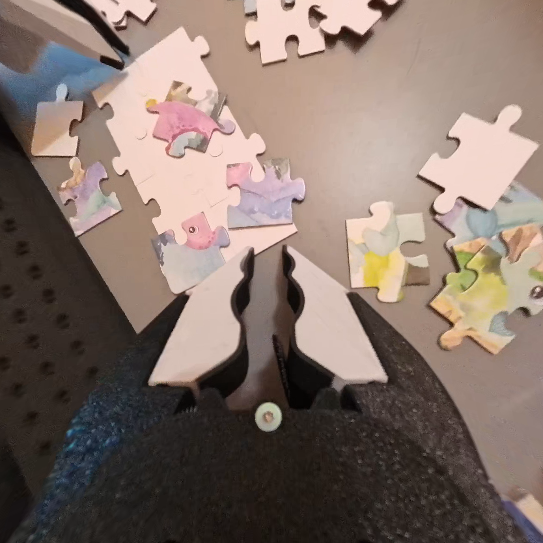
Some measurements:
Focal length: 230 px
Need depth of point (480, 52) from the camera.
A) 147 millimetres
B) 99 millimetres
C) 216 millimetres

A)

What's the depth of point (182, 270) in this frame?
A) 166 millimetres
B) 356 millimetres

A)

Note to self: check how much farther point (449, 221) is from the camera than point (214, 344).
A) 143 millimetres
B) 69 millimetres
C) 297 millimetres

B)

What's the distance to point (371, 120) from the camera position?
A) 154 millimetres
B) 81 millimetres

A)

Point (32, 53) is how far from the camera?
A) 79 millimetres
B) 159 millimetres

B)

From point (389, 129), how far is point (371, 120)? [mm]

14 millimetres

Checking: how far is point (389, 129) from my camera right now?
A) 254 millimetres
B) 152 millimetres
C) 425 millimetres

B)

